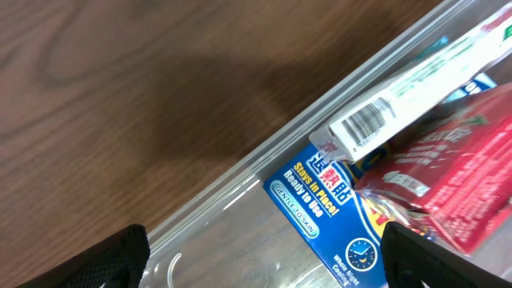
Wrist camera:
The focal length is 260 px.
Before grasping the container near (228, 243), should you move the gripper right? (Y/N)
N
As seen by the hand camera, should the hand move up or down to line up on the container?
down
Robot self-check: advance 200 millimeters in gripper direction; still short of the container? (Y/N)
N
